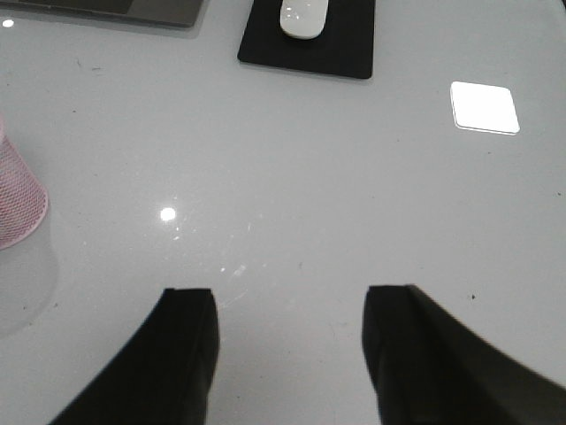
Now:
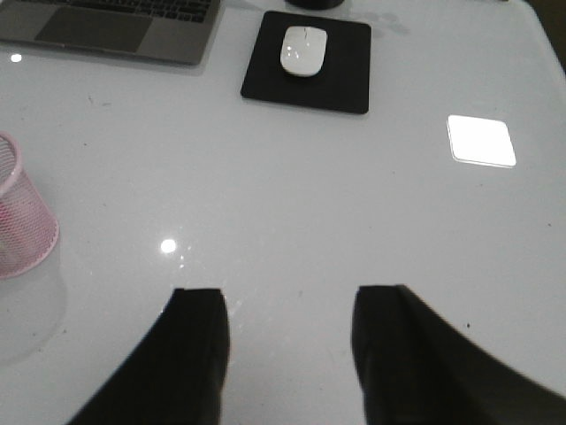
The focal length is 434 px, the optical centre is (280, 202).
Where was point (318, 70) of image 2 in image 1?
[320, 32]
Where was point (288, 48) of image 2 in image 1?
[288, 8]
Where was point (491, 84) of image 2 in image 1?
[500, 48]
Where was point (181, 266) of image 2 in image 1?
[176, 237]
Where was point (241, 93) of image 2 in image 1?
[238, 57]
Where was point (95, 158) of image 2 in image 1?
[85, 125]
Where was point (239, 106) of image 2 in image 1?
[236, 71]
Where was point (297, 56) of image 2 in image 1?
[297, 17]
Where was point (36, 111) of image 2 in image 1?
[23, 76]
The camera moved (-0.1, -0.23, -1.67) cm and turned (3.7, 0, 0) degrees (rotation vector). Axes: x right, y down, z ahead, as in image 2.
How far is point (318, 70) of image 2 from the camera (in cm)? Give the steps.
In image 1: (320, 32)
Lens distortion: small
Without the rotation = (320, 32) rotated by (-3.7, 0, 0) degrees = (319, 64)
Parallax in y = 64 − 70 = -6 px, too small to triangulate
Estimated depth ≈ 57.4 cm
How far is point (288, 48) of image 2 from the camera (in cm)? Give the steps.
In image 1: (288, 8)
Lens distortion: small
Without the rotation = (288, 8) rotated by (-3.7, 0, 0) degrees = (288, 41)
Parallax in y = 41 − 48 = -7 px, too small to triangulate
Estimated depth ≈ 59.0 cm
